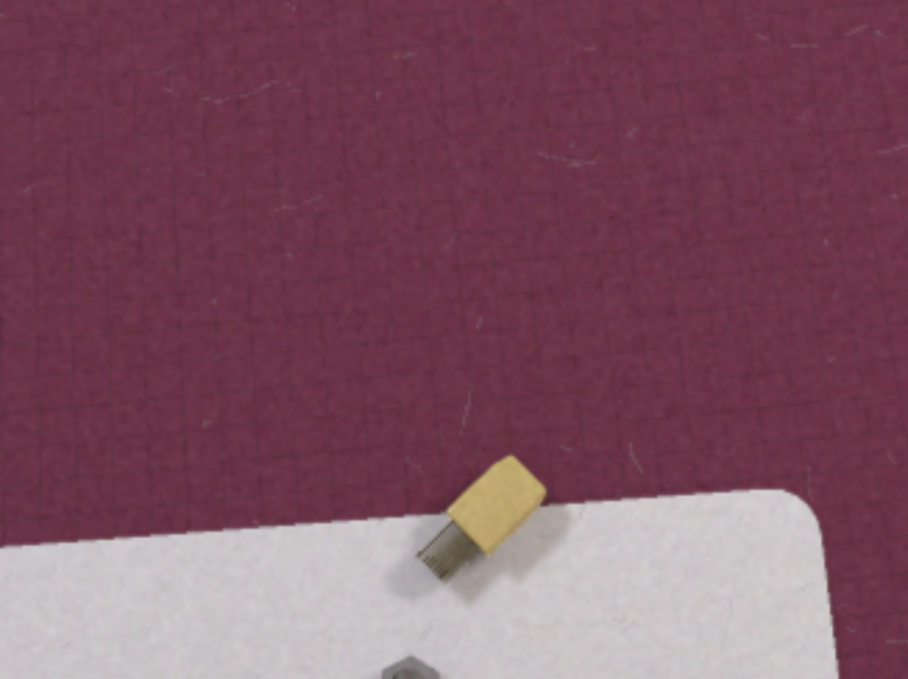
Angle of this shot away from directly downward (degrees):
15 degrees
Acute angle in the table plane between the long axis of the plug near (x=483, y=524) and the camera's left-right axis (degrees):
44 degrees
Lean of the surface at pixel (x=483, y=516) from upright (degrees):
90 degrees
